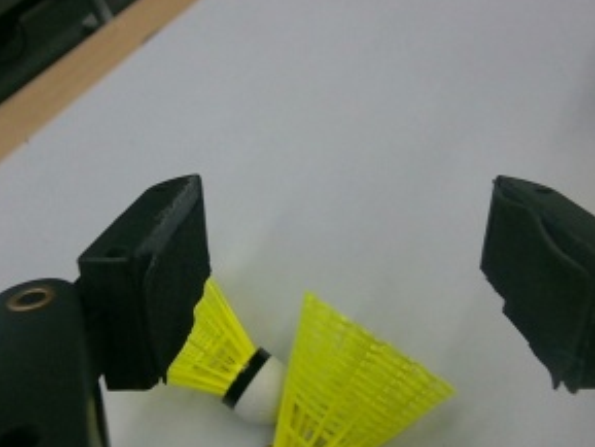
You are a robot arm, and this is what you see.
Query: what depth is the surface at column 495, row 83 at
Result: 27.3 centimetres
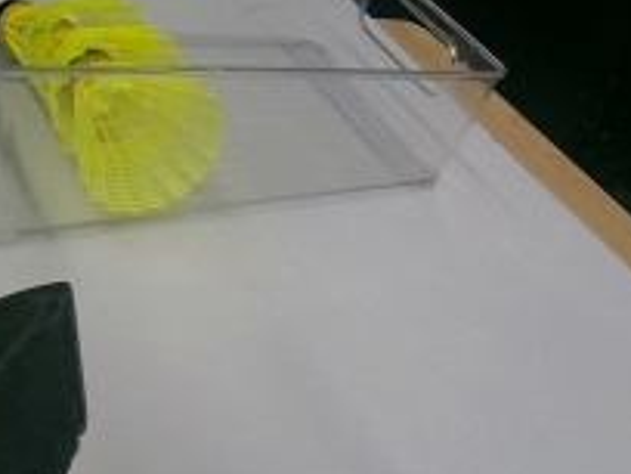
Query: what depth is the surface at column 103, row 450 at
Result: 21.1 centimetres
